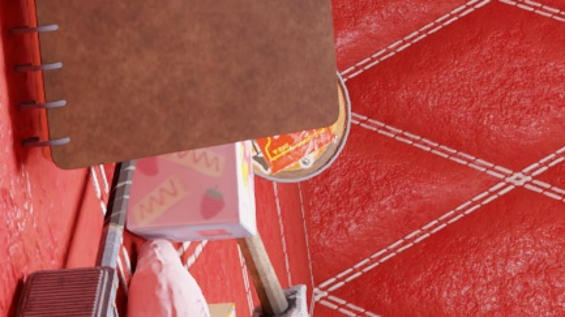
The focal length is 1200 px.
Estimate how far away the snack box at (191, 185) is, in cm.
82.4
